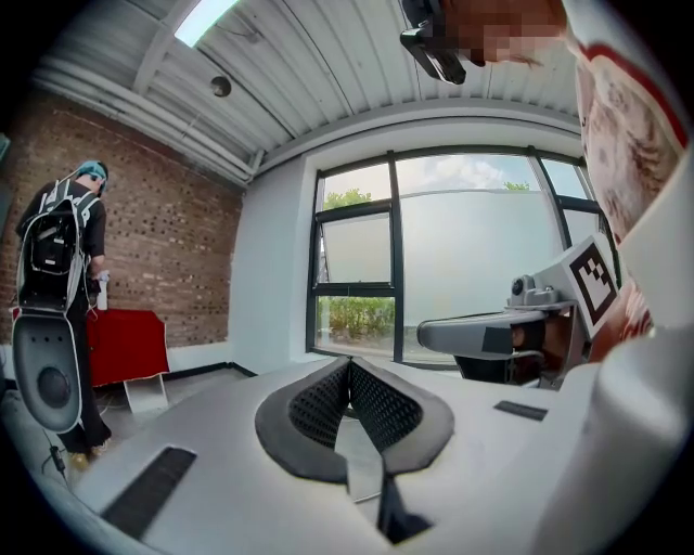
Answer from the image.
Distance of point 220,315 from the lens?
about 176 cm
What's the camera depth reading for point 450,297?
about 128 cm
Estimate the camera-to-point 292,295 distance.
about 148 cm
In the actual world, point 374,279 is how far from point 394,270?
about 23 cm
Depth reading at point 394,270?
about 142 cm
